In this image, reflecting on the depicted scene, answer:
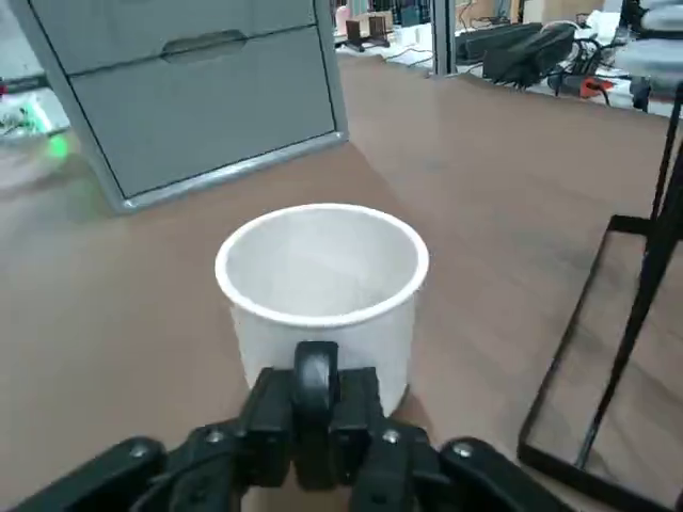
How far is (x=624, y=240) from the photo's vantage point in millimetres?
309

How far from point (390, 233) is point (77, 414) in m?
0.221

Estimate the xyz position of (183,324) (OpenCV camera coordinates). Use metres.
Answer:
(-0.121, 0.048, 0.309)

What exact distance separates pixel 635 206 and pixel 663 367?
18.7cm

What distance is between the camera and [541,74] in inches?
28.93

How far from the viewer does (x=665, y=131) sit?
18.39 inches

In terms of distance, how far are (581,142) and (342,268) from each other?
41.4cm

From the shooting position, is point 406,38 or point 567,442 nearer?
point 567,442

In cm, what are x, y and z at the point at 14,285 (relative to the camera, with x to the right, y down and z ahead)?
(-33.1, 2.5, 41.0)

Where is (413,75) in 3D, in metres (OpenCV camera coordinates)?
(0.170, -0.460, 1.019)

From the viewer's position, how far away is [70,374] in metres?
0.282

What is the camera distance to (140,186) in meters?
0.526

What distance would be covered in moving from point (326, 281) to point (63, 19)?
0.437 m

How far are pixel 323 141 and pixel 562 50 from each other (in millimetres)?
500

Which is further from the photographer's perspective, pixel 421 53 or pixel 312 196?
pixel 421 53

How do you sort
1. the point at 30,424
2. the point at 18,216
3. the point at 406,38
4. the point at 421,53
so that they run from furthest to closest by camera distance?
the point at 406,38
the point at 421,53
the point at 18,216
the point at 30,424

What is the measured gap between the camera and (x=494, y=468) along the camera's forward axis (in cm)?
9.4

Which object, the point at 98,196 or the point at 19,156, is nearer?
the point at 98,196

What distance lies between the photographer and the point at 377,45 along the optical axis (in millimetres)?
1420

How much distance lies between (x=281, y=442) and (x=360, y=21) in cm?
167.4

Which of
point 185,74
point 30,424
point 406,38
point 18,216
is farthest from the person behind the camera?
point 406,38

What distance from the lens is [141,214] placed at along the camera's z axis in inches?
20.29

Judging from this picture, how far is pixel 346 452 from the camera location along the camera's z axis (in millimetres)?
113
